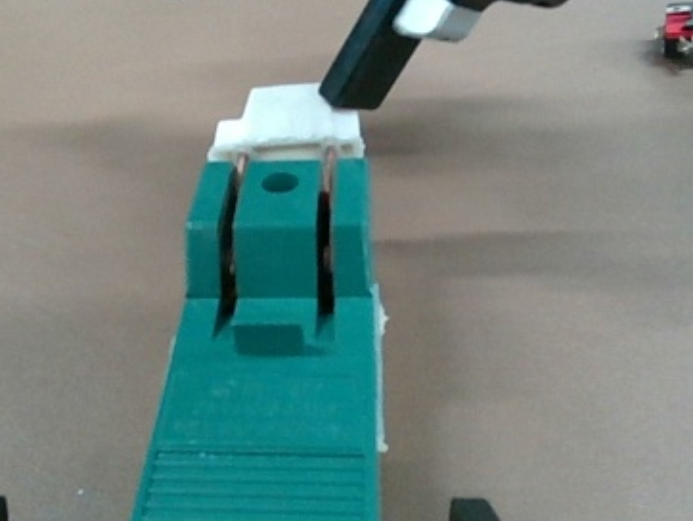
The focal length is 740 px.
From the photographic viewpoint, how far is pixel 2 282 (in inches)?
8.66

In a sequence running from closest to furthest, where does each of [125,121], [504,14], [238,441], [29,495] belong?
[238,441], [29,495], [125,121], [504,14]

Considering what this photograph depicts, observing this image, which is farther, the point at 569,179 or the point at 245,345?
the point at 569,179

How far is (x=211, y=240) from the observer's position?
16.2 centimetres

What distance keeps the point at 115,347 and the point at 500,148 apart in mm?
158

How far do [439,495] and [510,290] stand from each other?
73mm

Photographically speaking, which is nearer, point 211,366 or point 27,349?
point 211,366

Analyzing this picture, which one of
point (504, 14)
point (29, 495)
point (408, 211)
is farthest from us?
point (504, 14)

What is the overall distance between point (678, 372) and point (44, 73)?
28.7 cm

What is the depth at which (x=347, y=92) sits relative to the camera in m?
0.206

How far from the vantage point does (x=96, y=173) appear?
0.267 meters

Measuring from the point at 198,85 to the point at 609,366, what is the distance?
20.9cm

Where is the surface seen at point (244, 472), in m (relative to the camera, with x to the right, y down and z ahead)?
(-0.019, 0.038, 0.132)

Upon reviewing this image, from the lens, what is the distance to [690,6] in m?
0.330

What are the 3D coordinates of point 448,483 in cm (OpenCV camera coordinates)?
(2.3, 5.0, 16.8)

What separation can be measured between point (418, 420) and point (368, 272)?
0.041m

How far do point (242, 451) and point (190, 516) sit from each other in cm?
1.5

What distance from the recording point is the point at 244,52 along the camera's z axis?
346 millimetres

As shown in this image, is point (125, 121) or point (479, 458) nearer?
point (479, 458)

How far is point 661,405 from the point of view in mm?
187

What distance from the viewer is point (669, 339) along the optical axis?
0.671 feet

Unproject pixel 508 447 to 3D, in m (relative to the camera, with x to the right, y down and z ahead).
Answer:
(0.037, 0.043, 0.177)

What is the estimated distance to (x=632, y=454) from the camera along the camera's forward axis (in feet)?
0.577
